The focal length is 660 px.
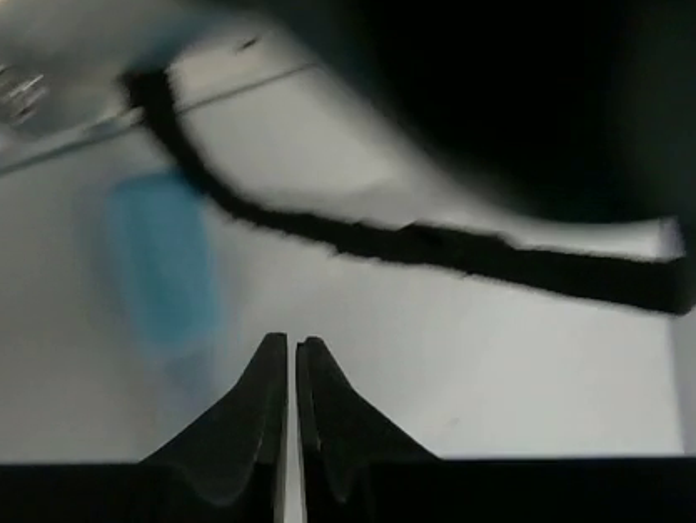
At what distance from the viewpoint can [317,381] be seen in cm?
11.2

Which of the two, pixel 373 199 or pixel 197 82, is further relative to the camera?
pixel 373 199

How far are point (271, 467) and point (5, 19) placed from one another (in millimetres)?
94

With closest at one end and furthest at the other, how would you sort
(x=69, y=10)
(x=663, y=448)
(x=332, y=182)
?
(x=69, y=10) → (x=332, y=182) → (x=663, y=448)

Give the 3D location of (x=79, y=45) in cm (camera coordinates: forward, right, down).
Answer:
(12.0, -5.1, -4.1)

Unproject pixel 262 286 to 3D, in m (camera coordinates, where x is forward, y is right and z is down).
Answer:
(0.194, -0.026, 0.007)

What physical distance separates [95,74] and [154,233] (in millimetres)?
39

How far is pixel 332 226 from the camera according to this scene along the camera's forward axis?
17.8cm

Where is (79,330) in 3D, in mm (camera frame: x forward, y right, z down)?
(158, -67, 17)

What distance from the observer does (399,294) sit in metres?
0.234

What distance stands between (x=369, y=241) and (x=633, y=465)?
14.7 cm

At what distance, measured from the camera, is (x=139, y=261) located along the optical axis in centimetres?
15.3

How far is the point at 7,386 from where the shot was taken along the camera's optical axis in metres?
0.148

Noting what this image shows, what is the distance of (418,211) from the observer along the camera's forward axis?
0.237m

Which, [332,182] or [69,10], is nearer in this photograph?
[69,10]

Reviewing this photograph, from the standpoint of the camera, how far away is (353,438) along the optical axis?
8.8 centimetres

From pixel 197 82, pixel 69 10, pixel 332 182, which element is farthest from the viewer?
pixel 332 182

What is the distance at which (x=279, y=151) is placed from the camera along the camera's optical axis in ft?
0.637

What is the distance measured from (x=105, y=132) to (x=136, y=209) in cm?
2.3

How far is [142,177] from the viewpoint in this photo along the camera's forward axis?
0.154 meters

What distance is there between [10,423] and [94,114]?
0.075 metres

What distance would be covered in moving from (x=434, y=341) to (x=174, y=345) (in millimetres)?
112

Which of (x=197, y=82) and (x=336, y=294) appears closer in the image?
(x=197, y=82)
